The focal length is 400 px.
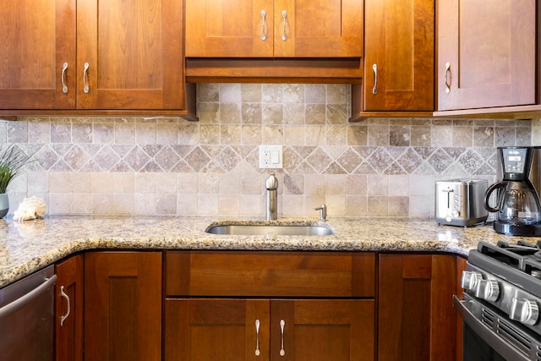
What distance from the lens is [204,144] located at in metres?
2.12

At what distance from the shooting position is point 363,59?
1.78 meters

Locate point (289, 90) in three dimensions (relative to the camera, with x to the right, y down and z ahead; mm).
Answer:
(100, -472, 2098)

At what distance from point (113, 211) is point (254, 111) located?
926mm

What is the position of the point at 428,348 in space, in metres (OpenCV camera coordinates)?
(0.60, 0.63, 1.50)

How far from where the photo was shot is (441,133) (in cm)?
210

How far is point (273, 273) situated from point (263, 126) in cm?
87

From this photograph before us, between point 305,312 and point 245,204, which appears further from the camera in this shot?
point 245,204

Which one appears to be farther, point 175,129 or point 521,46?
point 175,129

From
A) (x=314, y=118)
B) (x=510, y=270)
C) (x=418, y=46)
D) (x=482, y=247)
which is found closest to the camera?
(x=510, y=270)

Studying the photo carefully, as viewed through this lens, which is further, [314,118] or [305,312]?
[314,118]

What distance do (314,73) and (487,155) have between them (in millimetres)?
1046

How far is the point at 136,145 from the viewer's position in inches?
83.4

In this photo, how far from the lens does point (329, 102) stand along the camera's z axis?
2.10 metres

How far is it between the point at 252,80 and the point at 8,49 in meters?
1.09

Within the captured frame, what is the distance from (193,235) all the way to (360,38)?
1124 mm

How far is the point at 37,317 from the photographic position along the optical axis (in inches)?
47.8

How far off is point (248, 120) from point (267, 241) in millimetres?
822

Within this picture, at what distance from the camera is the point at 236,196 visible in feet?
6.96

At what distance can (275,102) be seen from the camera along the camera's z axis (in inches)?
82.7

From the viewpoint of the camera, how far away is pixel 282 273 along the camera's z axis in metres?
1.51

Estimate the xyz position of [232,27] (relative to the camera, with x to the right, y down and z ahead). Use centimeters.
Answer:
(-17, -68, 177)

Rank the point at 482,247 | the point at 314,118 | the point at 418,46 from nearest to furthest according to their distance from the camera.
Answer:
1. the point at 482,247
2. the point at 418,46
3. the point at 314,118
